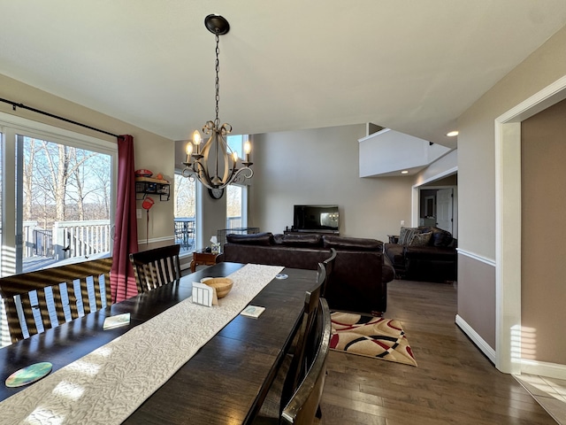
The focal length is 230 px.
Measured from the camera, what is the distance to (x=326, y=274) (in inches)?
47.6

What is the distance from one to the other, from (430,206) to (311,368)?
807cm

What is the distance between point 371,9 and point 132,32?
4.87 feet

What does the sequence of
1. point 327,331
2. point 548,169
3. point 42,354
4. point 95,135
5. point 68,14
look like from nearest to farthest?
point 327,331 → point 42,354 → point 68,14 → point 548,169 → point 95,135

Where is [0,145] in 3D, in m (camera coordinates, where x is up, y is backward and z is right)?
(0.60, -2.07, -2.54)

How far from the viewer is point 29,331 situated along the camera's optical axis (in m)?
1.15

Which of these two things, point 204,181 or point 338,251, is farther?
point 338,251

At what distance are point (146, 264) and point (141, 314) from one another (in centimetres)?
66

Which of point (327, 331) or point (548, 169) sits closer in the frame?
point (327, 331)

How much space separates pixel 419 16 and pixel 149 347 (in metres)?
2.19

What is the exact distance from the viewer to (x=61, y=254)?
254 cm

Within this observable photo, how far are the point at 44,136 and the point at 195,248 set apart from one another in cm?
316

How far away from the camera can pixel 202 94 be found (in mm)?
2295

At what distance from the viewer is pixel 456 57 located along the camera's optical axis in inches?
66.1

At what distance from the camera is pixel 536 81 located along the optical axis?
1.59 metres

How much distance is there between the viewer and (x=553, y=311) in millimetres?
1823

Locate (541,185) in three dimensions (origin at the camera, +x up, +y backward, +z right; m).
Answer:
(0.22, -1.83, 2.07)

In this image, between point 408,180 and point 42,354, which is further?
point 408,180

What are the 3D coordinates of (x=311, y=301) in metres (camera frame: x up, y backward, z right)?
(-0.32, -0.83, 0.10)

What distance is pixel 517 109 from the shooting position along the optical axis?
1.71m

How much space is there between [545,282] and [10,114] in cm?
471

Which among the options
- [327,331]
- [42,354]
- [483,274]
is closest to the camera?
[327,331]

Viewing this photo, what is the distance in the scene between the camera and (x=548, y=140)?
1.83m
